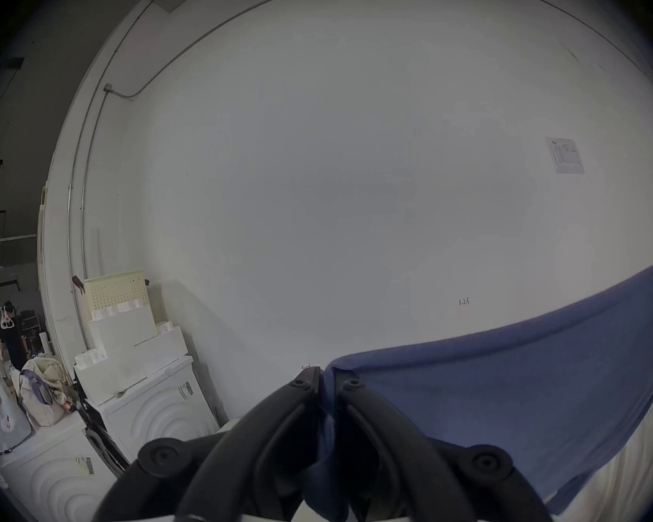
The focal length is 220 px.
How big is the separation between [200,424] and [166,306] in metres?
0.71

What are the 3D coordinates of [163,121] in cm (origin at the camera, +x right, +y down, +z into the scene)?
(-111.6, -98.3, 106.0)

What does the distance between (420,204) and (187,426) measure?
139.9 centimetres

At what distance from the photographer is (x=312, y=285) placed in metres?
0.83

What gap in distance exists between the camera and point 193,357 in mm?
1068

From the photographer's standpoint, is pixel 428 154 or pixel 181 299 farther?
pixel 181 299

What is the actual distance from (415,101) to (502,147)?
0.37 metres

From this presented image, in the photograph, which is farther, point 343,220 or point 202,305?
point 202,305

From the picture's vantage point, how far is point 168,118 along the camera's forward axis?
1042 mm

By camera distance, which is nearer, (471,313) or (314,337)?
(471,313)

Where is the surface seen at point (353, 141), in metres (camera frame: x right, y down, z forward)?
(0.099, -0.450, 0.752)

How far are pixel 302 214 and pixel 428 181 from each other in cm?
47.3

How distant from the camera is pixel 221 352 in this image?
994 millimetres

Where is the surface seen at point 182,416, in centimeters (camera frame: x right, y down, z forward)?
(-69.2, 71.8, 72.2)

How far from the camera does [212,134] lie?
0.93m

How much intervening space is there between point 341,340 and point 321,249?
1.174 ft

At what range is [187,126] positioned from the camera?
0.99 metres

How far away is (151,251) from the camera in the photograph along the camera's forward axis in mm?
1122

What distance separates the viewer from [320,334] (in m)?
0.83

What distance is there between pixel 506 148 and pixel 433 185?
1.200 feet

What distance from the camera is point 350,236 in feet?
2.56
